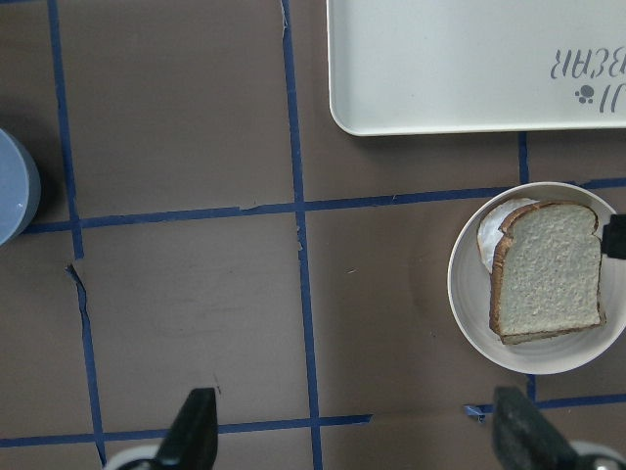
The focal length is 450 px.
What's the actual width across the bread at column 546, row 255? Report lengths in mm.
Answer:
Probably around 108 millimeters.
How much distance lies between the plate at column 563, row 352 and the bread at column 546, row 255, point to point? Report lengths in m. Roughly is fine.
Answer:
Approximately 0.12 meters.
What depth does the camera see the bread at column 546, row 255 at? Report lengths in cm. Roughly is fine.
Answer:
The depth is 44 centimeters.
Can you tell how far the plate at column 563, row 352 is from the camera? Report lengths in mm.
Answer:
Its depth is about 483 millimeters.
